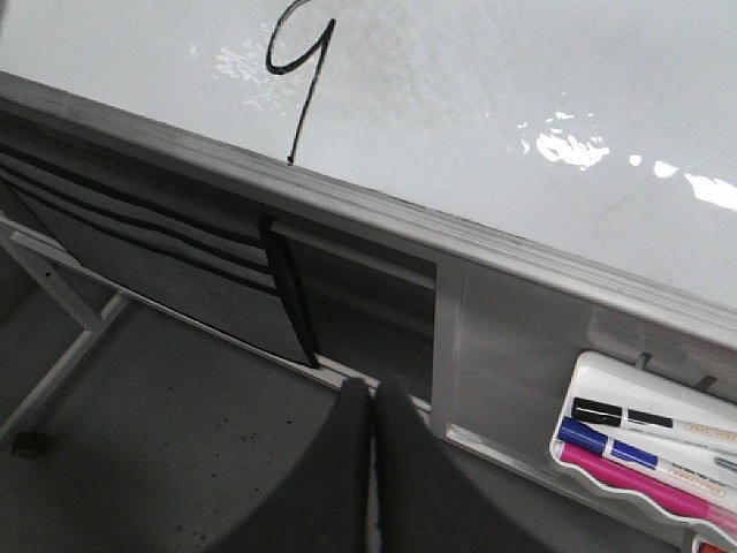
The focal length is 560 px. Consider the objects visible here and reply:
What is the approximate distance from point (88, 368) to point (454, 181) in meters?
1.156

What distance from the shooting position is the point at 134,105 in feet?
1.220

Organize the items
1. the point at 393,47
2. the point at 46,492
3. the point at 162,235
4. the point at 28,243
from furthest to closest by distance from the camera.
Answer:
the point at 46,492 > the point at 28,243 > the point at 162,235 > the point at 393,47

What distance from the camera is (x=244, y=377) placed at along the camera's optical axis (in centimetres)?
119.3

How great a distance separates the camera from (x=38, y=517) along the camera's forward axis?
3.476 ft

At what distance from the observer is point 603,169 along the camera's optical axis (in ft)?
0.890

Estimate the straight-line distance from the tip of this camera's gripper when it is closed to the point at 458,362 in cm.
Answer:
40.3

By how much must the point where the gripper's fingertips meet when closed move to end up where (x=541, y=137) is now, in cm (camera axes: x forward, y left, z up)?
(16.2, -8.2, 9.4)

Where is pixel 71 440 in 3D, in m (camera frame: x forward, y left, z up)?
(1.143, 0.605, -0.354)

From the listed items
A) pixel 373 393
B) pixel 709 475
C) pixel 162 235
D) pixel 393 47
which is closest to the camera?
pixel 373 393

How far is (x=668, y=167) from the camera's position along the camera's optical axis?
10.26 inches

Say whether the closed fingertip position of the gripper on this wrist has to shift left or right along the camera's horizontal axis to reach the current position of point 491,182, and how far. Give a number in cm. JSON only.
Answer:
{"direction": "right", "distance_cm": 6.1}

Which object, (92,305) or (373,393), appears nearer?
(373,393)

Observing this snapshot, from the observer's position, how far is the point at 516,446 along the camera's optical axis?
2.011 feet

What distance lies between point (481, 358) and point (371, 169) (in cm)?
23.5

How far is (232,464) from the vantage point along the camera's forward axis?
1.091 metres

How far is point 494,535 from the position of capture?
6.3cm

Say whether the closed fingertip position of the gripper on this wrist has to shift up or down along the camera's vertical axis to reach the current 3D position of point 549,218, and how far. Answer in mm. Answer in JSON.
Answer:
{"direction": "up", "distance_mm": 55}

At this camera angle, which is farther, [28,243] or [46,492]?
[46,492]

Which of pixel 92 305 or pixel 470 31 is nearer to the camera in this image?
pixel 470 31

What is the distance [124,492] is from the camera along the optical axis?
1077mm

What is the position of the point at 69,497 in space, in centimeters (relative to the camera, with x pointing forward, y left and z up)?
(107.9, 57.6, -44.2)

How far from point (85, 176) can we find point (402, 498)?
1.834 feet

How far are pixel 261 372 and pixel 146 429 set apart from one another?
24.9cm

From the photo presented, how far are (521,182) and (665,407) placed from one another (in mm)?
215

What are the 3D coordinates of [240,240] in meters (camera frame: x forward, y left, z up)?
(0.502, 0.119, 0.021)

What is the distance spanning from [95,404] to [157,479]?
0.743 ft
